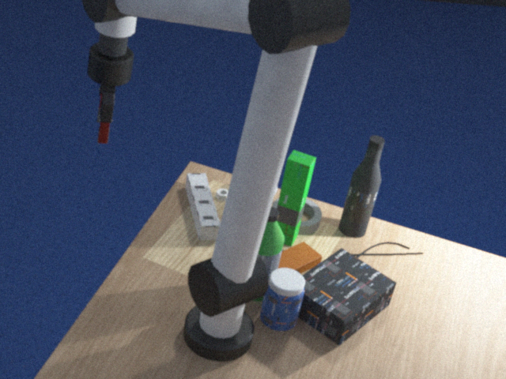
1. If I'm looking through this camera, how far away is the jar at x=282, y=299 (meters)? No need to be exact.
1.6
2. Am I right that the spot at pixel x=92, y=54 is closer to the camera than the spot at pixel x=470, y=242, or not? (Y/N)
Y
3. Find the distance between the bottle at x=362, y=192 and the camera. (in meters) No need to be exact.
1.8
